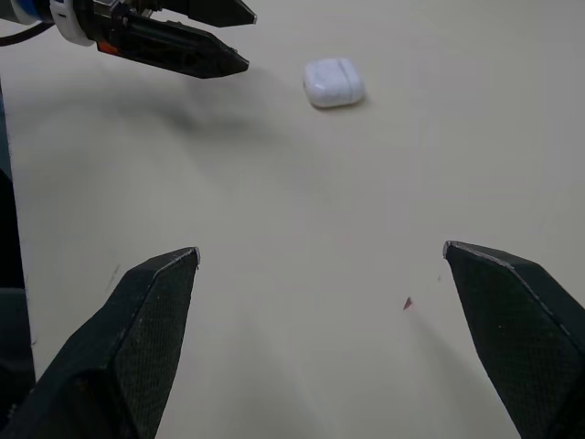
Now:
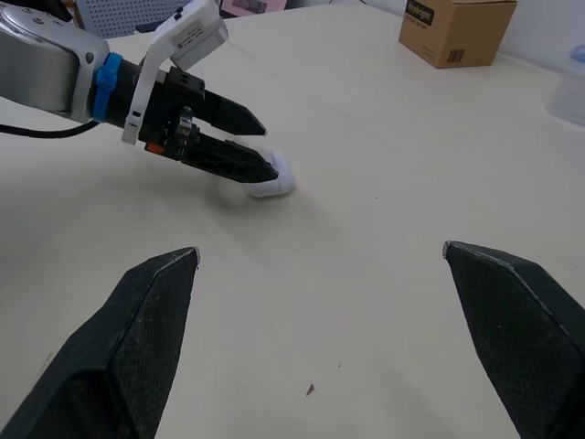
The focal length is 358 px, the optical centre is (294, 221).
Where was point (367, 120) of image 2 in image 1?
[438, 26]
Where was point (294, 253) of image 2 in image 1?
[372, 163]
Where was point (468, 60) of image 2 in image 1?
out of view
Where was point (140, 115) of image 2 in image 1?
moved
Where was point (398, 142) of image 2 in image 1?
[477, 47]
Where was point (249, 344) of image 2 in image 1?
[333, 255]
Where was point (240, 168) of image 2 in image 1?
moved
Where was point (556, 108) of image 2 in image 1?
out of view
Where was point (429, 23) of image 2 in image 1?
out of view
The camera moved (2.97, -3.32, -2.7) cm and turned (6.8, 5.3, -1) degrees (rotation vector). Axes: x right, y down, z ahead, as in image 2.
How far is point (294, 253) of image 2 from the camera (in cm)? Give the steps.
Same point in image 1: (372, 163)
Lens distortion: small
Without the rotation = (372, 163) rotated by (-6.8, -5.3, 1) degrees = (338, 208)
Shift in y = 208 - 253 = -45 px
Pixels from centre = 208 - 221 = -13 px
Depth = (focal length · move down - pixels from centre · move ahead) / shift = (358 · (-3.32) - (-13) · (-2.7)) / (-45) = (-1188.56 - 35.1) / (-45) = -1223.66 / (-45) = 27.2 cm
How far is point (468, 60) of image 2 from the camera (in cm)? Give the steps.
Same point in image 1: out of view, so can't triangulate
Depth ≈ 54.9 cm
